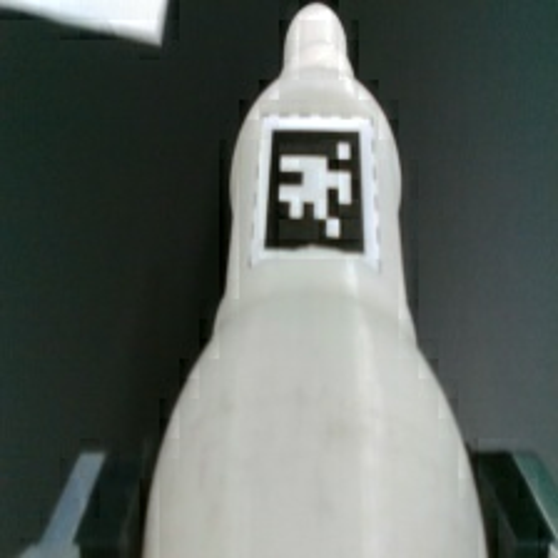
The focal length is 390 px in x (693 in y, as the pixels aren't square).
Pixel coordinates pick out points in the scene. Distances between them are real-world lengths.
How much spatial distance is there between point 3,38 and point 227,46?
11.2cm

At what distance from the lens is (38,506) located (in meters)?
0.145

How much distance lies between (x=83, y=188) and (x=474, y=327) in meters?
0.178

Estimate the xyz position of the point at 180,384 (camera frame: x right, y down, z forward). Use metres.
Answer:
(-0.041, 0.025, 0.159)

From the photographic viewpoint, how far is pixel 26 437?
0.496 ft

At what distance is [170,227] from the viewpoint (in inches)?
6.95

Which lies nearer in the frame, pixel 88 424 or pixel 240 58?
pixel 88 424

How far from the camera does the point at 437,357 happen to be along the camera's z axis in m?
0.170

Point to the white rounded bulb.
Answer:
(295, 325)

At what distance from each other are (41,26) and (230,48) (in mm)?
96

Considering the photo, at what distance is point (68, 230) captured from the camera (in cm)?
17.3

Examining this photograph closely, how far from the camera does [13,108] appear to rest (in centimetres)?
18.7

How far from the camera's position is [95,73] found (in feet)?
0.639

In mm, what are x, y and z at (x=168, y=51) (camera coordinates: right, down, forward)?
(-59, -64, 201)

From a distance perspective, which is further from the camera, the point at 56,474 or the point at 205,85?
the point at 205,85

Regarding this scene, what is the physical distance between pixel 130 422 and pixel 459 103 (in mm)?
179

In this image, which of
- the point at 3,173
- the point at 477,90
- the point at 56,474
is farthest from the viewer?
the point at 477,90

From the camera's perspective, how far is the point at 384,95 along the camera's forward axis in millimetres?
203
